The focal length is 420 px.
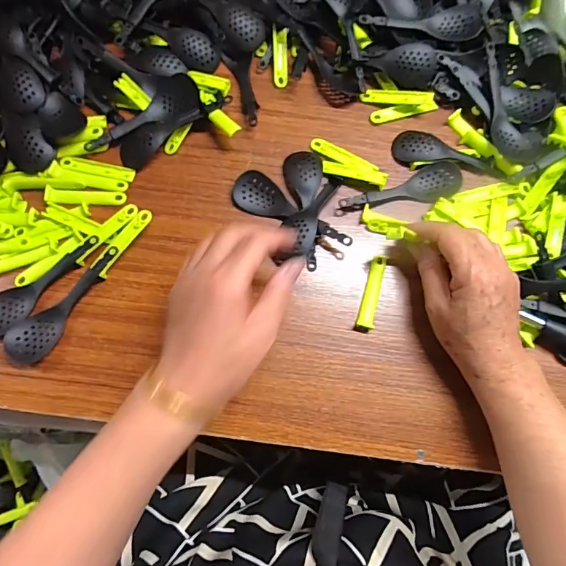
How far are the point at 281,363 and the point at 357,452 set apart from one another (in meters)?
0.103

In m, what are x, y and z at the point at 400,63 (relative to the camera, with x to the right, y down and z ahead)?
(0.126, -0.235, 0.445)

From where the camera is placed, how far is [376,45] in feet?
1.489

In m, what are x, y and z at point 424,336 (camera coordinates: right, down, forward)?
(0.136, 0.052, 0.402)

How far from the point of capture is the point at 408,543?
40.7 centimetres

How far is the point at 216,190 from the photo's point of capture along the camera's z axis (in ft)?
1.422

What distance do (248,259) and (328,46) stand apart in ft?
1.068

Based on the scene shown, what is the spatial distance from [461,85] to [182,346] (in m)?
0.398

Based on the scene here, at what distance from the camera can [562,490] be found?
11.95 inches

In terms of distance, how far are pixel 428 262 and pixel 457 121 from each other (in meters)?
0.179

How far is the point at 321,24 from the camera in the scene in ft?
1.513

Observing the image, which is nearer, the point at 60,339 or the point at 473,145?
the point at 60,339

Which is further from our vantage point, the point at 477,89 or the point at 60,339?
the point at 477,89

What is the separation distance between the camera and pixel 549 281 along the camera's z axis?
0.386m

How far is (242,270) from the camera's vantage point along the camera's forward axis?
0.296 meters

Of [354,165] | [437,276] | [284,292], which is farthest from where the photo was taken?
[354,165]

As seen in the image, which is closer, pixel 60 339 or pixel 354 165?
pixel 60 339

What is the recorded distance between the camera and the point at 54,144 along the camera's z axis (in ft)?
1.418

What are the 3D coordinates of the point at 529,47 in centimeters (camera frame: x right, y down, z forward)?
(26.8, -25.5, 45.1)

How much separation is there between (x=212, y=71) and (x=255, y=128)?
0.088m

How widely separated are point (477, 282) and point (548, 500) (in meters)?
0.169

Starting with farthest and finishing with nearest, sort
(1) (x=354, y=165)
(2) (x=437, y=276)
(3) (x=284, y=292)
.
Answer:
1. (1) (x=354, y=165)
2. (2) (x=437, y=276)
3. (3) (x=284, y=292)

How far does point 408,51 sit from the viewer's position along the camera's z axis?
44.2 cm
